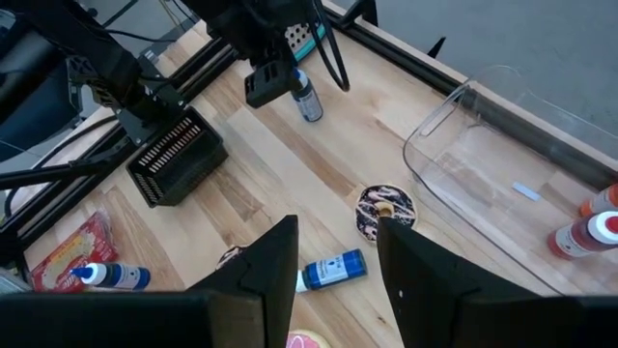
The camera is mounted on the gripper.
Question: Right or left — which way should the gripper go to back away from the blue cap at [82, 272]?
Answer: Right.

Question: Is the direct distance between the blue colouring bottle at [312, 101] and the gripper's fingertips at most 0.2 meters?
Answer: Nope.

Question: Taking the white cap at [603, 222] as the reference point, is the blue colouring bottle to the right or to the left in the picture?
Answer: Left.

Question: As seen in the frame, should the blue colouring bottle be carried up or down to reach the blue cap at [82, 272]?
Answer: Down.

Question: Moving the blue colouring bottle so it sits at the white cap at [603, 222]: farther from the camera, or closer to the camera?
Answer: Closer.

